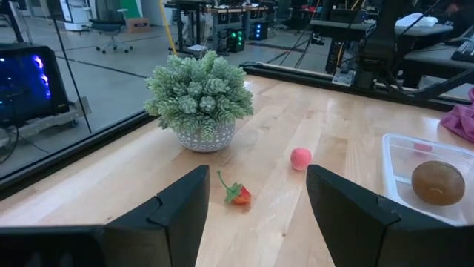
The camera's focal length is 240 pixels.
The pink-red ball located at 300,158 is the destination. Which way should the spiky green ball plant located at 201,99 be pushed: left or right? right
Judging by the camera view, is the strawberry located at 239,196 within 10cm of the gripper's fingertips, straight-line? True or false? false
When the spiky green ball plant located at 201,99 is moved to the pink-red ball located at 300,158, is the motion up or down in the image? down
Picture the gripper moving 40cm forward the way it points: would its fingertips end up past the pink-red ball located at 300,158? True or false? true
